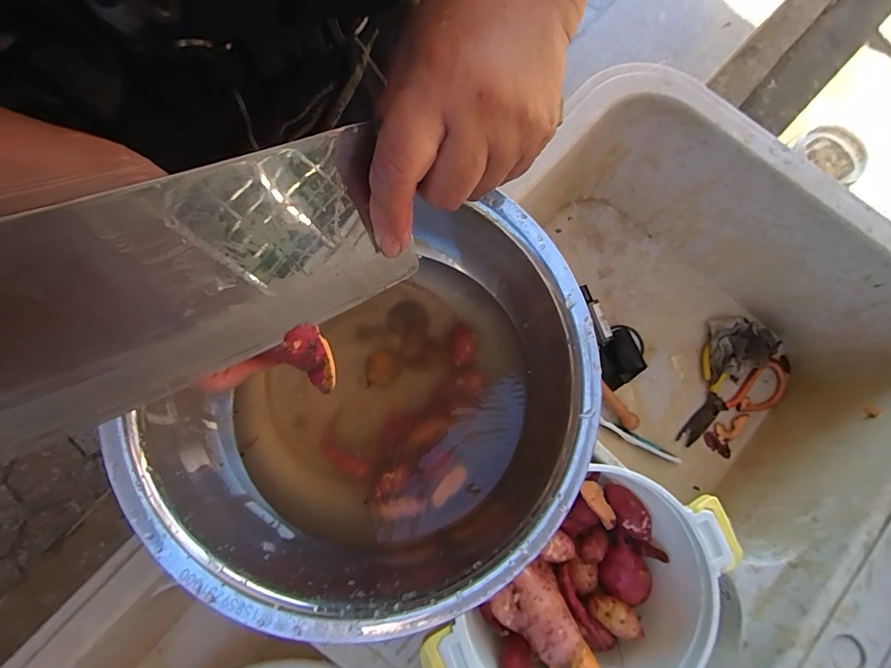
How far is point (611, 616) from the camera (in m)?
0.38
